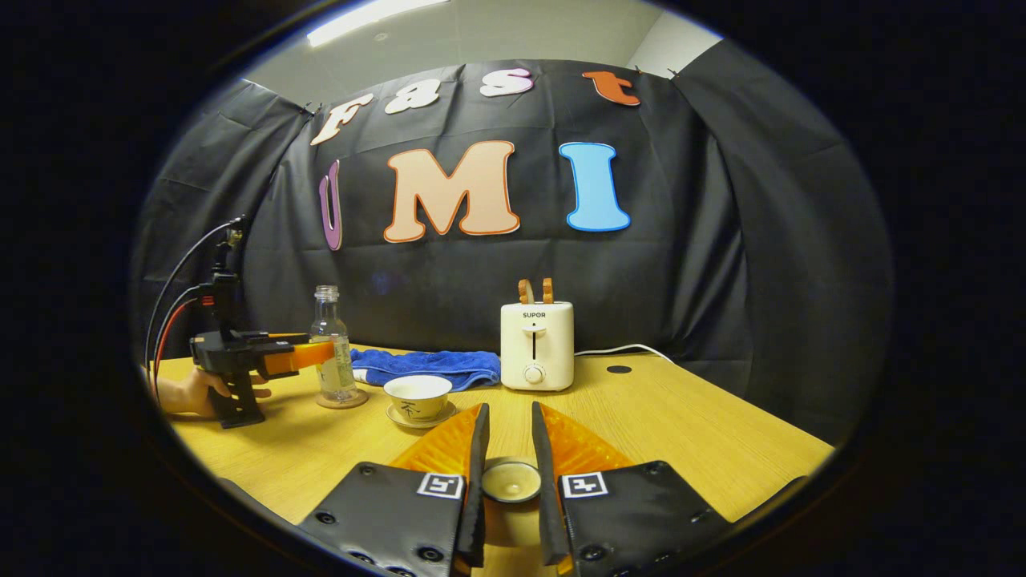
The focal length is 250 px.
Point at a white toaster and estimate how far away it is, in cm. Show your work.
Location: (535, 353)
Endpoints: (500, 346), (573, 346)
Span in pixels = 573 - 500 = 73 px
Physical span ≈ 12.4 cm
Depth = focal length · physical span / span in pixels = 250 · 12.4 / 73 = 42.5 cm
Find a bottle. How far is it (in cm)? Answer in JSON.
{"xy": [340, 391], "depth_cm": 30.1}
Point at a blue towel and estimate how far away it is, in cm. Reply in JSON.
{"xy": [468, 369], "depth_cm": 45.2}
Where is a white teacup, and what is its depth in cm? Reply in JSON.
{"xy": [418, 391], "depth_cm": 28.5}
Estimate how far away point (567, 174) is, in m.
0.600
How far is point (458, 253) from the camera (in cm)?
64.7
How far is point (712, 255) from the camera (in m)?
0.501
